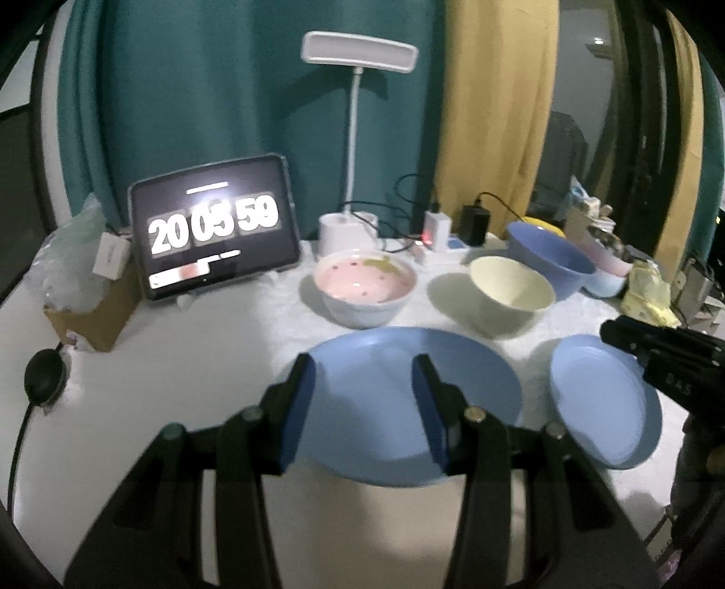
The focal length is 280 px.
**Question:** Between the white desk seen at (181, 354) and the pink-lined bowl seen at (364, 290), what's closest to the camera?
**Answer:** the white desk

**Question:** Is the large blue plate seen at (398, 408) further away from the camera than the cream bowl seen at (509, 295)? (yes/no)
**Answer:** no

**Question:** Which lies at a shorter distance from the camera: the surface at (239, 356) or the surface at (183, 436)?
**Answer:** the surface at (183, 436)

**Question:** The surface at (285, 301) — depth?
**Answer:** ~357 mm

